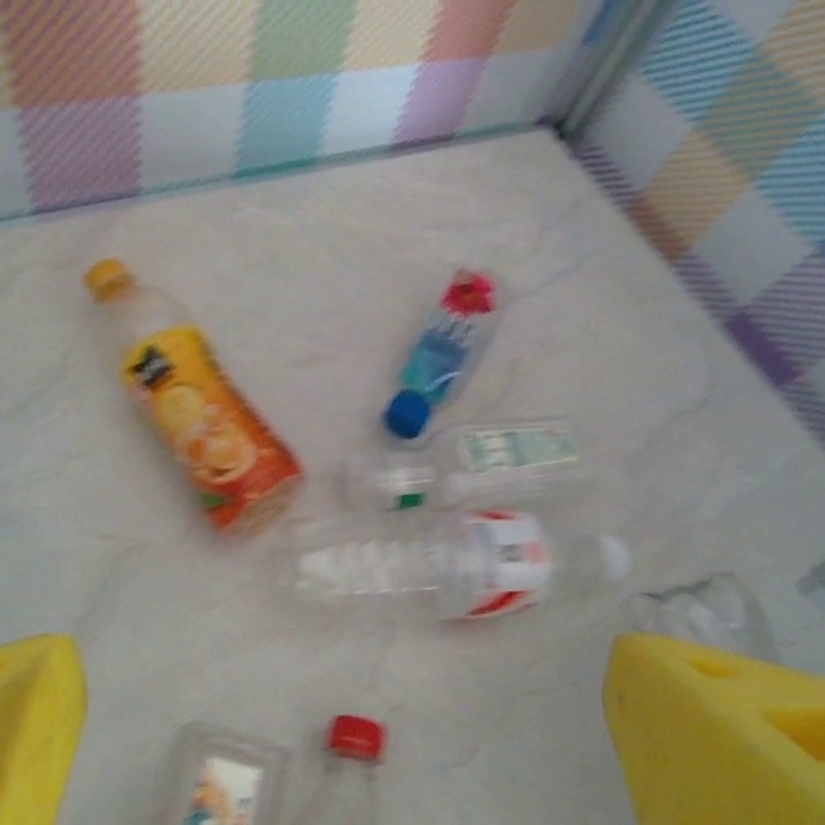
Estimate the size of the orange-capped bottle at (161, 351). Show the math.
Physical size ≈ 20.6 cm
Opposite edges: (101, 262), (272, 518)
Apparent size = sqrt((272 - 101)^2 + (518 - 262)^2) = 308 px
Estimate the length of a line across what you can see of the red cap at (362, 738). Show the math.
Physical size ≈ 2.9 cm
Opposite edges: (328, 732), (384, 743)
Apparent size = sqrt((384 - 328)^2 + (743 - 732)^2) = 57 px
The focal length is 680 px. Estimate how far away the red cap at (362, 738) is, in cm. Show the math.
Distance from the camera = focal length * physical size / apparent size = 680 * 2.9 / 57 = 34.6 cm
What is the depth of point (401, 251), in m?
0.593
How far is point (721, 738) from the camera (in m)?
0.067
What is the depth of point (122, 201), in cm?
55.2
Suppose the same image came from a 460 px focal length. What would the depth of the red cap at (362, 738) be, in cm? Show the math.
Distance from the camera = focal length * physical size / apparent size = 460 * 2.9 / 57 = 23.4 cm
